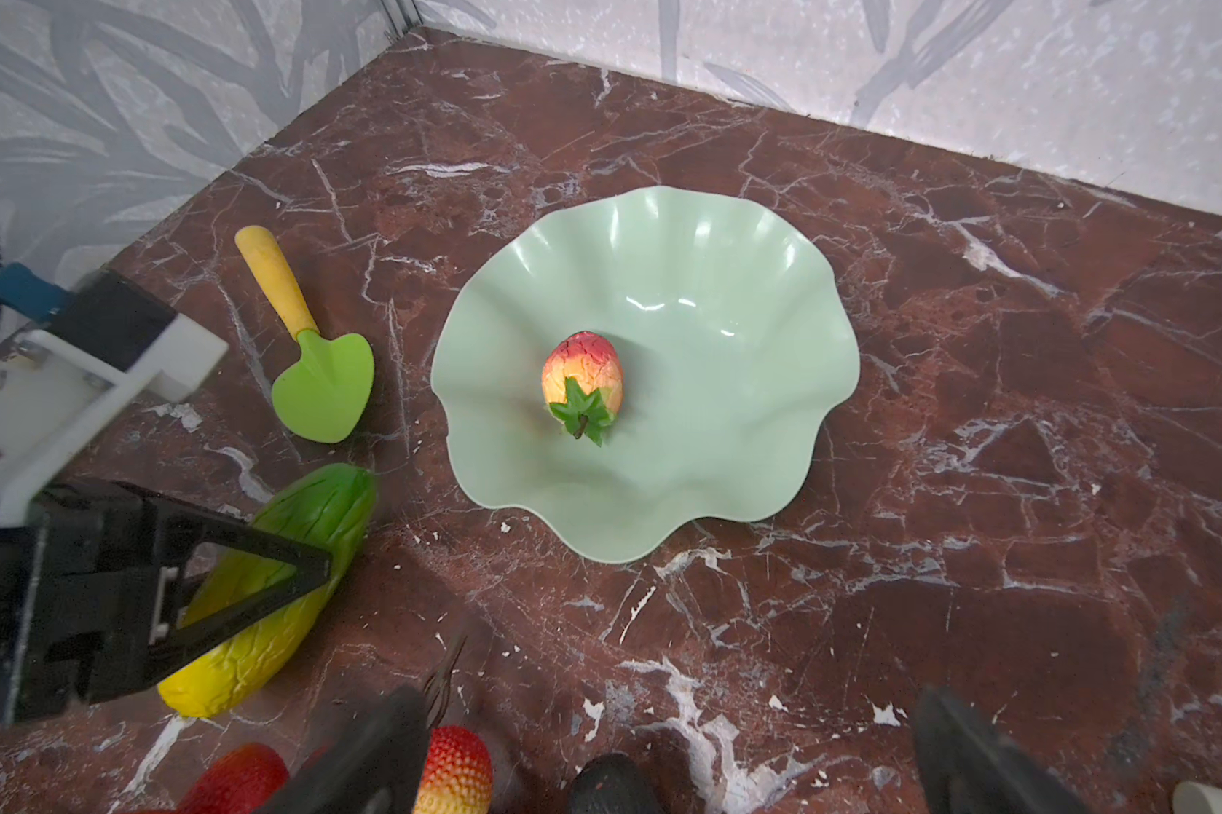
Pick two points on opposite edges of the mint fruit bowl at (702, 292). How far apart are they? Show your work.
Actual size ≈ 21.3 cm
Opposite edges: (448, 433), (843, 305)
Size in pixels = √((843 − 448)² + (433 − 305)²) = 415 px
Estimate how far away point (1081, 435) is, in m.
0.283
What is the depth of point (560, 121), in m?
0.478
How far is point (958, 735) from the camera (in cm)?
8.0
